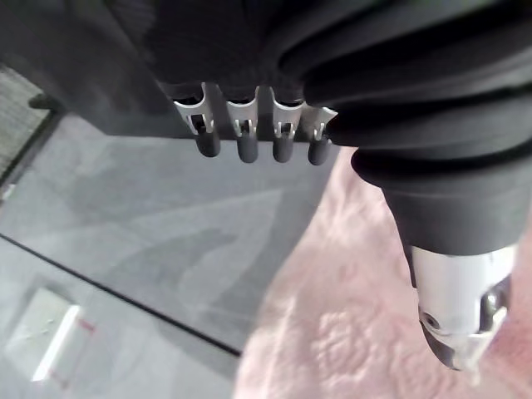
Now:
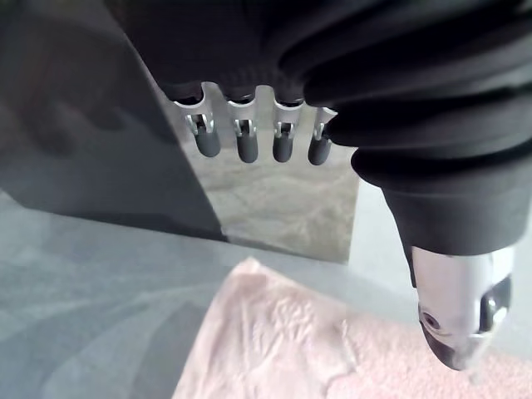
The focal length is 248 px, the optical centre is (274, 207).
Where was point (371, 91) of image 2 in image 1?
on the gripper
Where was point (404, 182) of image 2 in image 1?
on the gripper
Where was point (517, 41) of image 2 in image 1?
on the gripper
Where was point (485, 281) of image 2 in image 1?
on the gripper
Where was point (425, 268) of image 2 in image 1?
on the gripper
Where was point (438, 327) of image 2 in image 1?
on the gripper
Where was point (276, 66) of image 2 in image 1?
on the gripper
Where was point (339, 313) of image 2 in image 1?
hidden
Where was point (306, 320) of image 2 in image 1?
hidden
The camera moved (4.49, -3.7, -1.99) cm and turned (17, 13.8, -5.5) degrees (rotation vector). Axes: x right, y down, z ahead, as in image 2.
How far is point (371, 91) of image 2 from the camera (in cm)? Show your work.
Match in image 1: it moves with the camera, so can't triangulate
Depth by eye ~ 5.1 cm
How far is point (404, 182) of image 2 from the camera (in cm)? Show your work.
Match in image 1: it moves with the camera, so can't triangulate
Depth by eye ~ 5.8 cm
